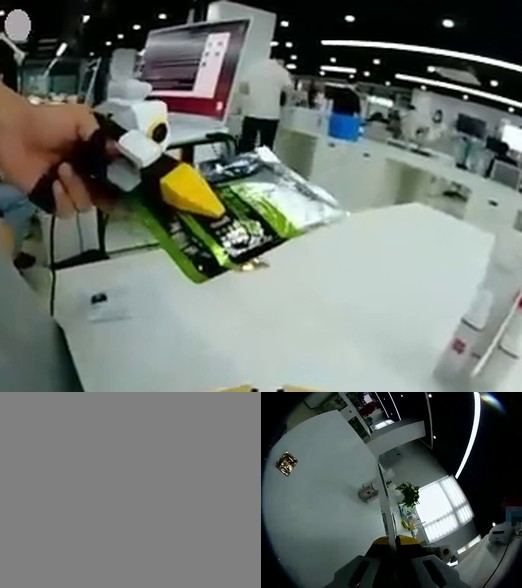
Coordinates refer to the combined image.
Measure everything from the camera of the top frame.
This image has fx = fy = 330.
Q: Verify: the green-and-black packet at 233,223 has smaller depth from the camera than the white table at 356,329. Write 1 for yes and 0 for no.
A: 1
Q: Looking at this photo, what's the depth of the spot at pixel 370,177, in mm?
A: 2864
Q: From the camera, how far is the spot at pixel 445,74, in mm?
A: 5212
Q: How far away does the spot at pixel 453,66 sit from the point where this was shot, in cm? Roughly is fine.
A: 491
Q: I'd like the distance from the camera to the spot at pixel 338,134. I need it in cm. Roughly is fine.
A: 324
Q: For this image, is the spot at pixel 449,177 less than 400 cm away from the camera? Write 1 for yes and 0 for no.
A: 1
